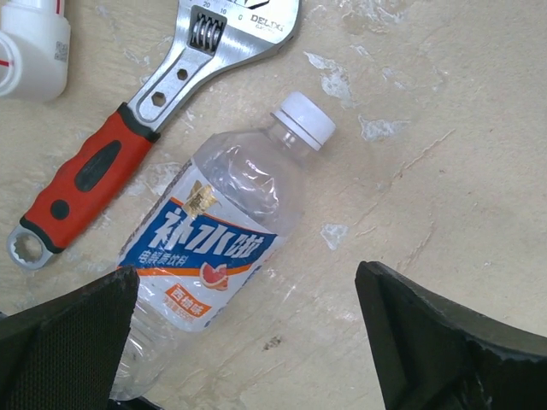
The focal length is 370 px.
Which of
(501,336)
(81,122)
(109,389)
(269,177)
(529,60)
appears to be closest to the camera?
(501,336)

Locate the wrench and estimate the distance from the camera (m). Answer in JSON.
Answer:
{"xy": [89, 175], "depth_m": 0.227}

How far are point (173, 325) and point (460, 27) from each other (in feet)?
0.749

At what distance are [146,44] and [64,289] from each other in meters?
0.177

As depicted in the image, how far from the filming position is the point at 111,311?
0.388 feet

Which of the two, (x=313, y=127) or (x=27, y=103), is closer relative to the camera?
(x=313, y=127)

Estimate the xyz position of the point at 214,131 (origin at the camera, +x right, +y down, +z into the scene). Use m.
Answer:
(-0.037, -0.046, 0.231)

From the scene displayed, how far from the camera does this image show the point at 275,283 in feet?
0.806

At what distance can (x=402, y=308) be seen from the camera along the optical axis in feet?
0.336

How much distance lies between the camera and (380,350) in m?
0.121

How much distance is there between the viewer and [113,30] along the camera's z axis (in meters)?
0.225

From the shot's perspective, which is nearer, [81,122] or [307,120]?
[307,120]

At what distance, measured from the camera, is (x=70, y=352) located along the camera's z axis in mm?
92

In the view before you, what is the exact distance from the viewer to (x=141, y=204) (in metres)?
0.245

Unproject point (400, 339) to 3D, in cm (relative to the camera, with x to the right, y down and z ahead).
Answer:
(3.6, 3.8, 10.4)

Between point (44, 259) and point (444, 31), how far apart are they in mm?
289

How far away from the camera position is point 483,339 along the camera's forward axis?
72mm

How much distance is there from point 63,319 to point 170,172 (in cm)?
15.8
